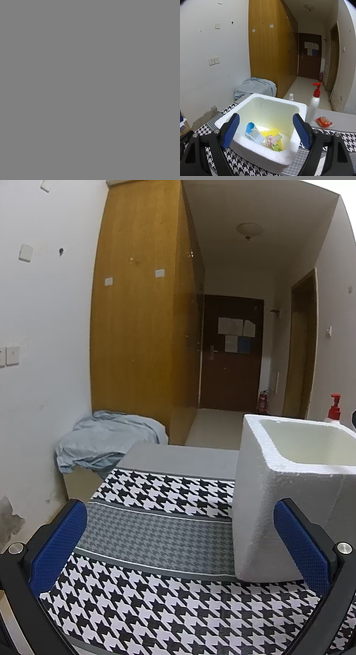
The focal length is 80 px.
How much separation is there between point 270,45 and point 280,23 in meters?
0.508

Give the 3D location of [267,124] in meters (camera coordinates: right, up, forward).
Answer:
(-0.003, -0.136, 0.292)

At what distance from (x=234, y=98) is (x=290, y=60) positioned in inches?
66.07

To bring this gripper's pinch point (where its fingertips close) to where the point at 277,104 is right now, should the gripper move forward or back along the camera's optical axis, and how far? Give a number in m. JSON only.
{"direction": "forward", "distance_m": 0.115}

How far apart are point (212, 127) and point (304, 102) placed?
6.113 feet

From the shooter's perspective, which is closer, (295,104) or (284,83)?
(295,104)

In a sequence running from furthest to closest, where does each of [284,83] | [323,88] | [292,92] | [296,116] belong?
[323,88] > [292,92] > [284,83] > [296,116]

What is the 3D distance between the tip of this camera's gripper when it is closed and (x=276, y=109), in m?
0.128

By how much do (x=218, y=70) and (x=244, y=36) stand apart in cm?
79.6

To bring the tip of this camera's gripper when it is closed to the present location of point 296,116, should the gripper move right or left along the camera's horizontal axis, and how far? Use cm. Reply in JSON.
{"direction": "right", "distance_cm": 3.9}

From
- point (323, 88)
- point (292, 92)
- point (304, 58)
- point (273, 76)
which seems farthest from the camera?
point (304, 58)

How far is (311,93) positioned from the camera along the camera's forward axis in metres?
2.184

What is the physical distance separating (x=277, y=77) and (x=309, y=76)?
2647mm

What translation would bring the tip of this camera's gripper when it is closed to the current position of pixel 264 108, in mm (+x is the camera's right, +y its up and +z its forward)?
(-8, -25, 142)

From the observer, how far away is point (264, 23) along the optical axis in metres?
1.130

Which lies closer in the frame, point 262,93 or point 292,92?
point 262,93

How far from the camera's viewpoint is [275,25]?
42.14 inches

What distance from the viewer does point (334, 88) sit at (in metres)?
1.542

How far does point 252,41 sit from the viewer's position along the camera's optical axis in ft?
4.500

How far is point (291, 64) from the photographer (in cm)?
234.7

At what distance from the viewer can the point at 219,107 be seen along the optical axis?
3.647 feet

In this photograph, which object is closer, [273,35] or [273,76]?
[273,35]

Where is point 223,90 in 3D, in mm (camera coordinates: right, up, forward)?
(-678, -34, 1148)

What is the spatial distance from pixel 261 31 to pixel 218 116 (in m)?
1.430

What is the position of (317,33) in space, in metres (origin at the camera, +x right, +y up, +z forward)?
(2.124, 2.353, 2.478)

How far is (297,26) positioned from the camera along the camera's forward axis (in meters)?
2.610

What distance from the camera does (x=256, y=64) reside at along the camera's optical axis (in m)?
1.527
